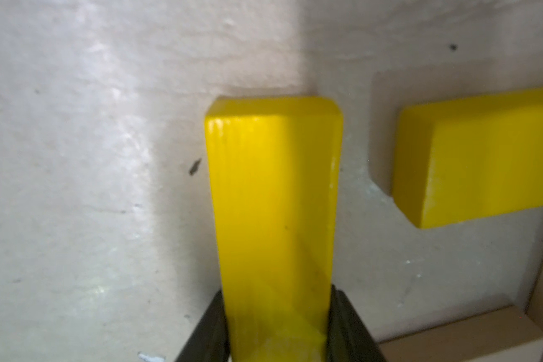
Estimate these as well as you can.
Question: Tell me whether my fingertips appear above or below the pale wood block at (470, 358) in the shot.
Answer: Above

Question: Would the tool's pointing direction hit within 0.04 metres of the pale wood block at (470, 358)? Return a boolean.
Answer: False

